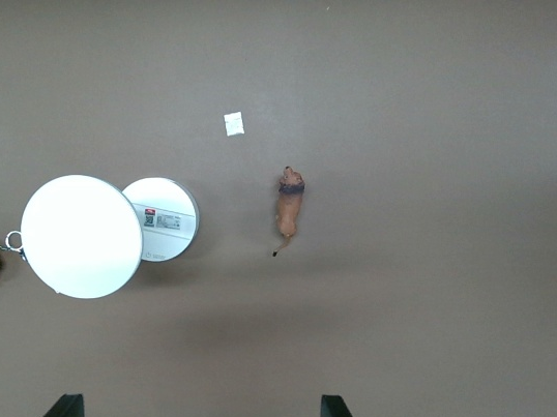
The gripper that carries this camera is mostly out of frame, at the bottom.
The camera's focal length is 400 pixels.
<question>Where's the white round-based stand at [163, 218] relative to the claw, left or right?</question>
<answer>left</answer>
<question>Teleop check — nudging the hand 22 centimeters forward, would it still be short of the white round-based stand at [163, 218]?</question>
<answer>yes</answer>
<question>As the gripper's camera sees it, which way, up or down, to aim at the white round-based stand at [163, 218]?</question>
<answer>up</answer>
